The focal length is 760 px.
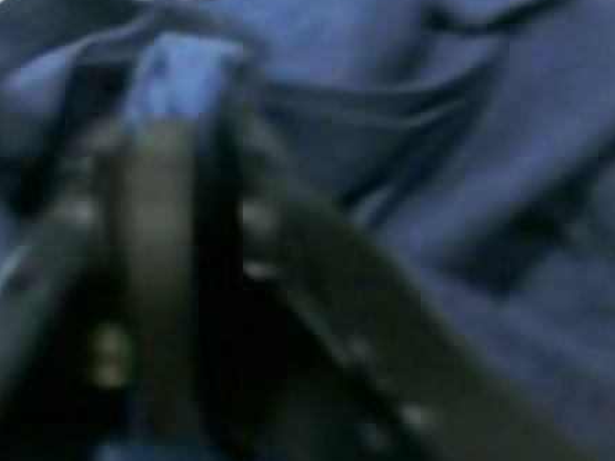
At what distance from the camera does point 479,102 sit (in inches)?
7.08

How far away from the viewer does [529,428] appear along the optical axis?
6.6cm

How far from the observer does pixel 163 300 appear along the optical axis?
0.296 feet

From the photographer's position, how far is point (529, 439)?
64 millimetres

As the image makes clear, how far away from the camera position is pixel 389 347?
0.239 ft

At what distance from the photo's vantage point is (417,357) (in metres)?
0.072

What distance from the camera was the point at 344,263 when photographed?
84mm

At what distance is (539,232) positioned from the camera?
0.170 meters
